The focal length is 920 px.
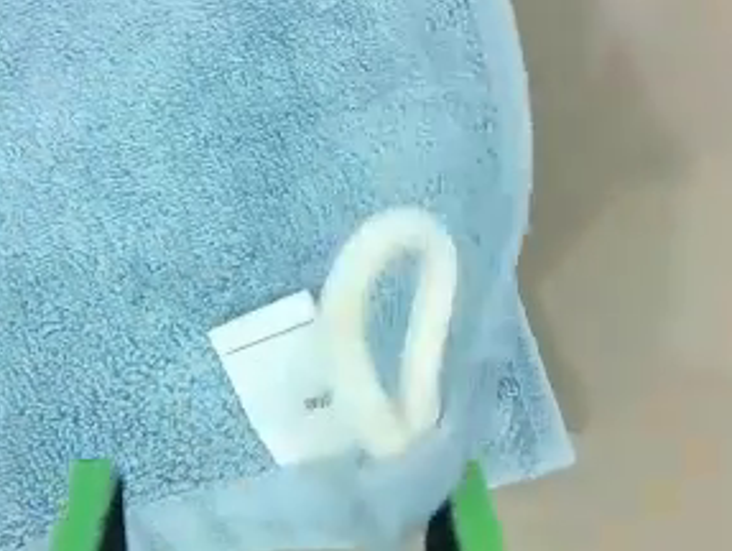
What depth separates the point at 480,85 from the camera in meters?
0.173

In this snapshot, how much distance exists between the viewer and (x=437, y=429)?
190 millimetres

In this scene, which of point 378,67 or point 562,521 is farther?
point 562,521

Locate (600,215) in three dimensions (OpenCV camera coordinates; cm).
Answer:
(4.6, -1.2, 17.8)

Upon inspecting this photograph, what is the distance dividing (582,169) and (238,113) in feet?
0.229

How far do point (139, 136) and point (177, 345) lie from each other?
47 millimetres

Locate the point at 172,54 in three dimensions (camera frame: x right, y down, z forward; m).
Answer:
(-0.039, -0.045, 0.184)

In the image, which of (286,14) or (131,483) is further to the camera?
(131,483)

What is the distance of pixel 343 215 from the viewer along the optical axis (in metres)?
0.186

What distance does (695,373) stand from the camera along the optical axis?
18.5 centimetres

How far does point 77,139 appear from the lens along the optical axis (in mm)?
194

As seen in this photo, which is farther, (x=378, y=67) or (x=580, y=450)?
(x=580, y=450)

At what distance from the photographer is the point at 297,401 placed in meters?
0.201

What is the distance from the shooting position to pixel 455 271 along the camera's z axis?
183mm

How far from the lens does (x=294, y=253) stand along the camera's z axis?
7.51 inches

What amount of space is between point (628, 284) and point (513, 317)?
2.4 cm

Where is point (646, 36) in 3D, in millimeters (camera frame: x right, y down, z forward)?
(54, -44, 165)

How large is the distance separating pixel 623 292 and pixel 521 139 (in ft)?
0.123

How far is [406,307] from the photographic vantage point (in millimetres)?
188

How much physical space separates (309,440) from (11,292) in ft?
0.259
